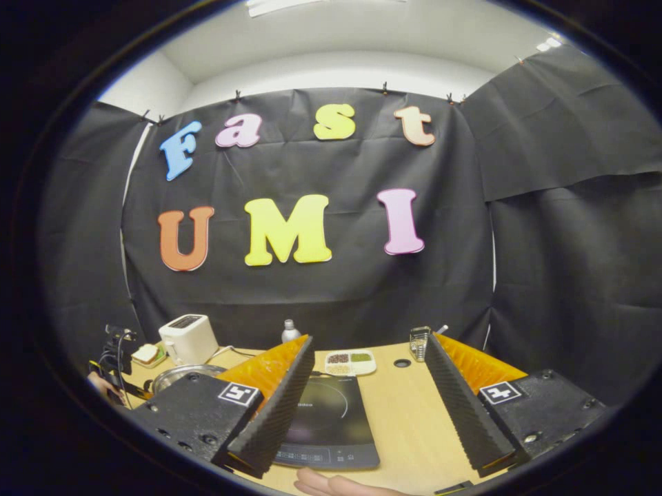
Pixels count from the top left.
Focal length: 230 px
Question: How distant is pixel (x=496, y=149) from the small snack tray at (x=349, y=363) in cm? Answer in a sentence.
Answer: I'd say 117 cm.

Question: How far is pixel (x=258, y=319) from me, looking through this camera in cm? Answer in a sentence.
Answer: It's roughly 87 cm from the lens.

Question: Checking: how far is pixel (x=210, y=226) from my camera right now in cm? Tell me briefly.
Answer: About 86 cm from the camera.

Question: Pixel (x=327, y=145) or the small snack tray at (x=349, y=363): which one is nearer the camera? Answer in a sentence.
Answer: It looks like the small snack tray at (x=349, y=363) is nearer.

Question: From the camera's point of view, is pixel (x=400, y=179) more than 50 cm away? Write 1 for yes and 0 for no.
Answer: 1

